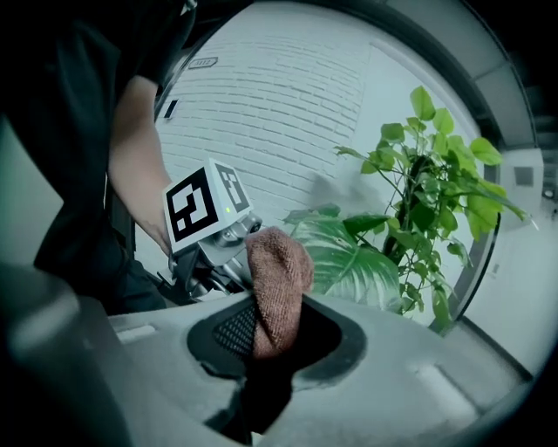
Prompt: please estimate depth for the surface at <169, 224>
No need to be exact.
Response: 10 cm.

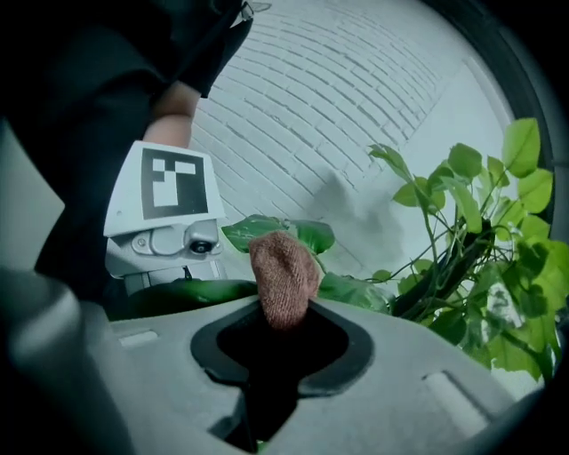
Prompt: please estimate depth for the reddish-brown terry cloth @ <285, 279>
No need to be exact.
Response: 9 cm.

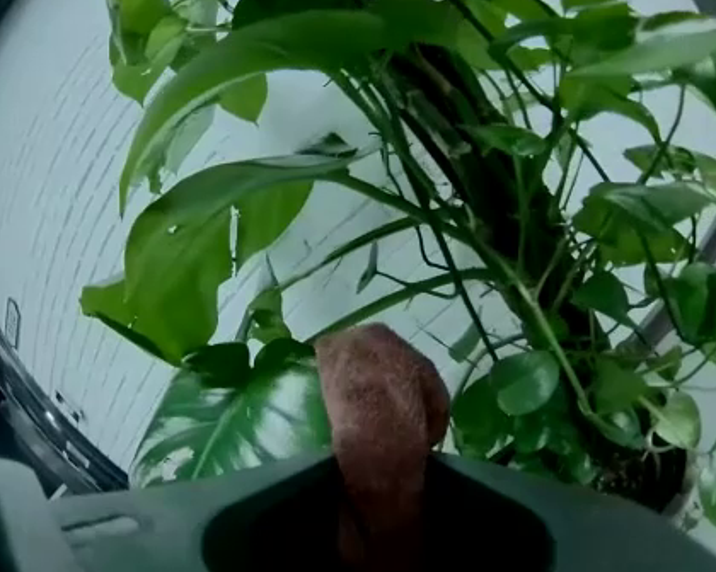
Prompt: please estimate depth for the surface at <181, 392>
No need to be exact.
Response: 16 cm.

